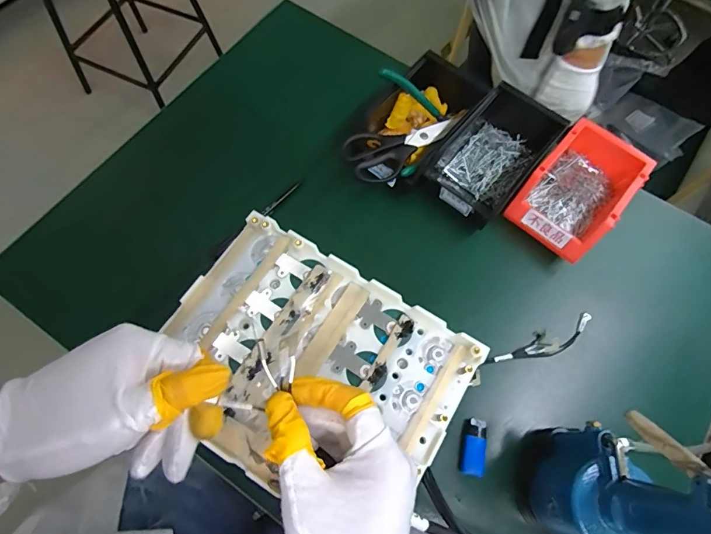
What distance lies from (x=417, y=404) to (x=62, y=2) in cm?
219.2

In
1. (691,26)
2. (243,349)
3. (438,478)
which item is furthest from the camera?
(691,26)

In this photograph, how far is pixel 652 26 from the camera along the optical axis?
183.7cm

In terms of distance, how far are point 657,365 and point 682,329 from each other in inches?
2.33

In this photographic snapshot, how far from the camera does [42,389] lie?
230mm

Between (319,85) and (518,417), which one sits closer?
(518,417)

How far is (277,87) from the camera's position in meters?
0.643

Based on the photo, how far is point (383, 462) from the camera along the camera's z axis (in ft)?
0.786

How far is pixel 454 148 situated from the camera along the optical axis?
600mm

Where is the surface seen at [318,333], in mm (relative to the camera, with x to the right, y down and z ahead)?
(-31, 55, 352)

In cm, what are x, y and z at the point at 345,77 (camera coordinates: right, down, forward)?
(-1.5, -28.8, 65.3)

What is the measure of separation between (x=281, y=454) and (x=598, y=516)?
0.272 meters

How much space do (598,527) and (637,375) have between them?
235 millimetres

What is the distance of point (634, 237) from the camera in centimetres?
57.5

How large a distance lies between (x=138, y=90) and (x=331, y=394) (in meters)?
1.873

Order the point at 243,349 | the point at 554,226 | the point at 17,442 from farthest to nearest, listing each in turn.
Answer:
the point at 554,226 > the point at 243,349 > the point at 17,442

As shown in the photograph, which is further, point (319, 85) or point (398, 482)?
point (319, 85)

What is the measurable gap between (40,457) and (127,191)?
18.41 inches

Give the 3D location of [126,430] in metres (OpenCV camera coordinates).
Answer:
(-0.119, 0.085, 0.223)

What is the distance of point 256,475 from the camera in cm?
30.6

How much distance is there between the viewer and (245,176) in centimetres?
66.2

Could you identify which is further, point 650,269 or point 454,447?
point 650,269

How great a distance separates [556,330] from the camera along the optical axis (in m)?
0.521
